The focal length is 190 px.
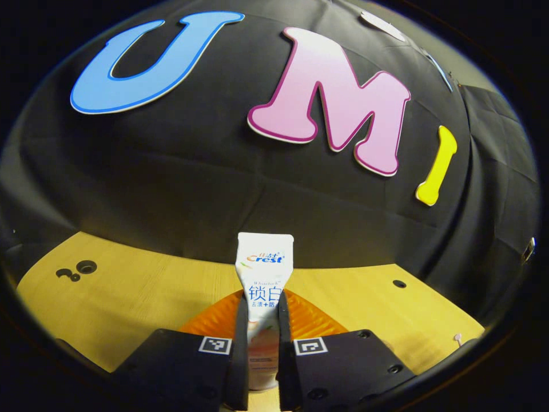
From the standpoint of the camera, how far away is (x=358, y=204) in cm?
37.0

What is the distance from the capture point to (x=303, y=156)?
0.29 meters

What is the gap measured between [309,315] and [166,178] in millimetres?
286

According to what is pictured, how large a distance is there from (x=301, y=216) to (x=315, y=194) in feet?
0.18

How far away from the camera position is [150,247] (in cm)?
31.7

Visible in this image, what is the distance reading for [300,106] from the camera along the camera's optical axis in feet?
0.82

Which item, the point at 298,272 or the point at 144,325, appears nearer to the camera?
the point at 144,325

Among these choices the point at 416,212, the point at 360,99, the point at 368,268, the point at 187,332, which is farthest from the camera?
the point at 368,268

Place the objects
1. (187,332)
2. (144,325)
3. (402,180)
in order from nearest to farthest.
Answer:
(187,332) → (144,325) → (402,180)

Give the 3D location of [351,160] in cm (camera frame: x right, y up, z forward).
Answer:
(14.7, 9.8, 31.7)

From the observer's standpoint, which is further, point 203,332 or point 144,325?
point 144,325

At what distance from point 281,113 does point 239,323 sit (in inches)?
11.54

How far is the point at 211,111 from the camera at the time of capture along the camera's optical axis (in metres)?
0.23

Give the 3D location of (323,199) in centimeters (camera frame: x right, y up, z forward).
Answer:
(9.5, 1.3, 34.4)

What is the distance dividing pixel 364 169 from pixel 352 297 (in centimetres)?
32.6

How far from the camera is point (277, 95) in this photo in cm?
23.6

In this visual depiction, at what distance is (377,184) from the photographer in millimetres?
357

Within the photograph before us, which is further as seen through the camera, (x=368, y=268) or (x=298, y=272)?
(x=368, y=268)

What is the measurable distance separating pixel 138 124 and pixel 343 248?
0.53m

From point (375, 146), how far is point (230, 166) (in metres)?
0.28

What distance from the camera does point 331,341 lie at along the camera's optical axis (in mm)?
57

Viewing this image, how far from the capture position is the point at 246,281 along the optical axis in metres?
0.12

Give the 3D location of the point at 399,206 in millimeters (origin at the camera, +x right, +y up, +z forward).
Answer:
(337, 2, 411)
